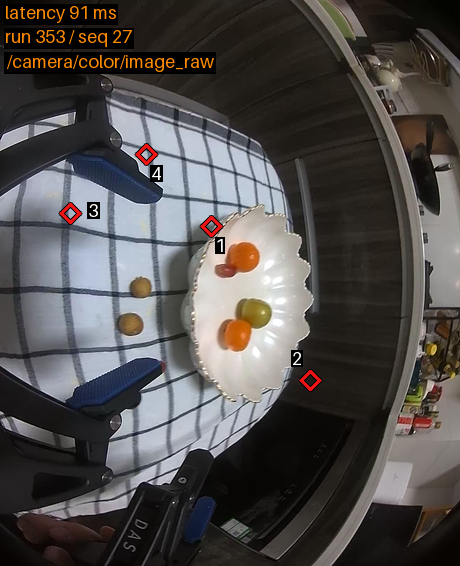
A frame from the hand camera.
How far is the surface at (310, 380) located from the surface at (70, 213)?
Straight line: 897 mm.
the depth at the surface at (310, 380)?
Roughly 746 mm from the viewpoint.
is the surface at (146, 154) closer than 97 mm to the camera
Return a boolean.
False
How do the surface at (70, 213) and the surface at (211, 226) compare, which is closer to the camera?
The surface at (70, 213), by the look of it.
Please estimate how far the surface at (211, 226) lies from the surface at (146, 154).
The distance is about 139 mm.
